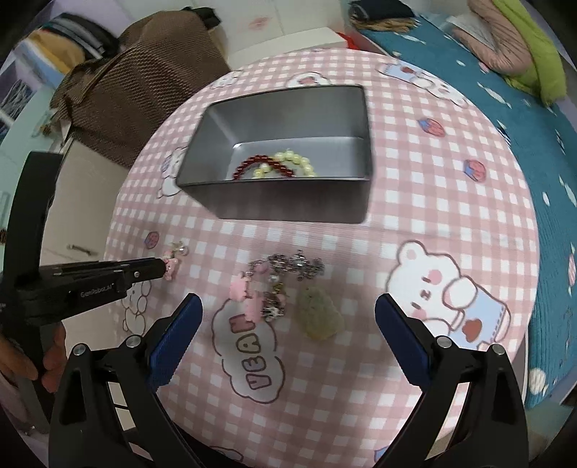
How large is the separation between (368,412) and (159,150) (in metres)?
0.410

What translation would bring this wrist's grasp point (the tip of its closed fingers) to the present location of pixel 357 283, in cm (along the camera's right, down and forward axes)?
(5.2, 0.1, 3.3)

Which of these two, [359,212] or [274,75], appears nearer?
[359,212]

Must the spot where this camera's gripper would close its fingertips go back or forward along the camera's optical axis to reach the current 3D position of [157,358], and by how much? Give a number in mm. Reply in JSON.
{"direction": "back", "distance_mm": 68}

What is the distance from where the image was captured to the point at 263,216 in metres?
0.188

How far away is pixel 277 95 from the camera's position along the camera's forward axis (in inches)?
6.38

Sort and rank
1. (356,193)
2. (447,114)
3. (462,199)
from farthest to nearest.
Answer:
(447,114), (462,199), (356,193)

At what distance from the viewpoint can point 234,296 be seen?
183mm

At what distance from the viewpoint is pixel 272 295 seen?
174mm

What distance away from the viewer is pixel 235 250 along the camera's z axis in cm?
19.7

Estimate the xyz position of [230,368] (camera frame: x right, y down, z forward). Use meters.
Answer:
(-0.049, 0.117, 0.164)

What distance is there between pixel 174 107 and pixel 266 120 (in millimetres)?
559

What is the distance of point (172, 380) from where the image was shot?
0.561 feet

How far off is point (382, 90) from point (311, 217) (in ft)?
0.639

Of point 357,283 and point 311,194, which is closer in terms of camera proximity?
point 311,194

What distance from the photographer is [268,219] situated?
195 mm

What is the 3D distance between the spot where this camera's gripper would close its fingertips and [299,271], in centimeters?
4.8

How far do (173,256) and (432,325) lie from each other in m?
0.250

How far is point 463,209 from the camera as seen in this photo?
0.501 ft

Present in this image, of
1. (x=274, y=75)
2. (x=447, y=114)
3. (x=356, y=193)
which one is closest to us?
(x=356, y=193)

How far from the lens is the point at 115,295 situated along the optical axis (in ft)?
0.331

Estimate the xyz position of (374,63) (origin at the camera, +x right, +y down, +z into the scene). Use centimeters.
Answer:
(12.6, -24.8, 23.5)

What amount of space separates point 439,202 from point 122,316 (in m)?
0.370

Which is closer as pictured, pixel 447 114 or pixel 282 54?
pixel 447 114

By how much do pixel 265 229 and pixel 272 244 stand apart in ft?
0.053

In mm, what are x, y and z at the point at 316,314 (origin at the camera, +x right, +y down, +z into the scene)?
(22, 61, 161)

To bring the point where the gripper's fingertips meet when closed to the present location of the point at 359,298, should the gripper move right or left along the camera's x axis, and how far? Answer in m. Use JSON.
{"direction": "right", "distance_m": 0.053}
